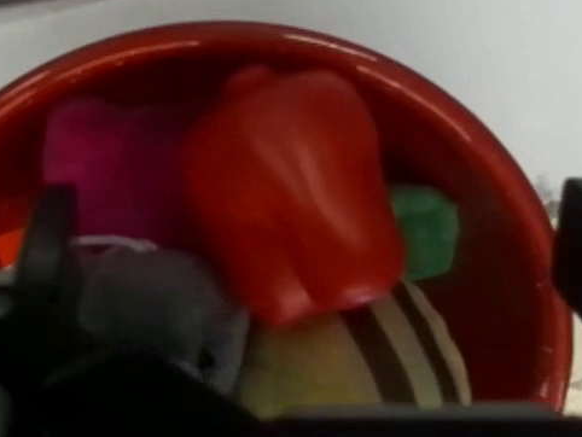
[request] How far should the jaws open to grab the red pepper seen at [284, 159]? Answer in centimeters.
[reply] 3.8cm
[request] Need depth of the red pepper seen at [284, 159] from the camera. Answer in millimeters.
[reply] 167mm
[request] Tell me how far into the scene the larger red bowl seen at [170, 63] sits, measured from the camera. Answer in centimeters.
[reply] 19.3cm
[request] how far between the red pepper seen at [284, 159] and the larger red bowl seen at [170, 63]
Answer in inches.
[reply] 1.5in
